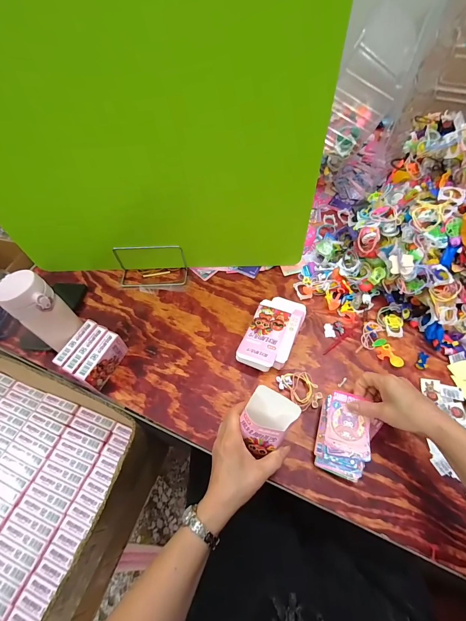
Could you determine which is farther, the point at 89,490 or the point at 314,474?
the point at 89,490

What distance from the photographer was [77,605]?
16.93 inches

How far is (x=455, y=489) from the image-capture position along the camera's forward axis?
40.9 centimetres

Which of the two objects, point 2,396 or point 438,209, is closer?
point 438,209

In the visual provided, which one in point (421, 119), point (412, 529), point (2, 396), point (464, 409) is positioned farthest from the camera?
point (2, 396)

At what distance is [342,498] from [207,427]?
8.84 inches

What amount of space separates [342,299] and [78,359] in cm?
50.5

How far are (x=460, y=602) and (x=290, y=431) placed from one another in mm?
582

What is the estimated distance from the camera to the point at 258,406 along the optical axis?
1.288ft

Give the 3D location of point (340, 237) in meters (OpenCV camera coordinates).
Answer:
(0.248, -0.169, 0.671)

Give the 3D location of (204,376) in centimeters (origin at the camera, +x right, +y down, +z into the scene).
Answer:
(-5.2, 12.1, 52.9)

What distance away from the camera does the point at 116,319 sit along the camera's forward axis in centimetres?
60.7

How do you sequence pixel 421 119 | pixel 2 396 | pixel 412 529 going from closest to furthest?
pixel 412 529 → pixel 421 119 → pixel 2 396

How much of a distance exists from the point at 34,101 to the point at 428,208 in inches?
29.57

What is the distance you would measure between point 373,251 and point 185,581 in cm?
59.0

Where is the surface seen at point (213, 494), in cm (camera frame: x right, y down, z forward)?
(-2.4, 22.5, 35.4)

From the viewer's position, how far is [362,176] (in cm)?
82.8

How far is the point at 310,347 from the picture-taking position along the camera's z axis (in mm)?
549

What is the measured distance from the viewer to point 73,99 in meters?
0.546

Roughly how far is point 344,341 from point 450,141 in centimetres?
41.0

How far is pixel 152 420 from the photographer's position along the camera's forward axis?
0.500 meters

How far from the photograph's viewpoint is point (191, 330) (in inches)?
23.02

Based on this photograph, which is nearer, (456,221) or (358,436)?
(358,436)
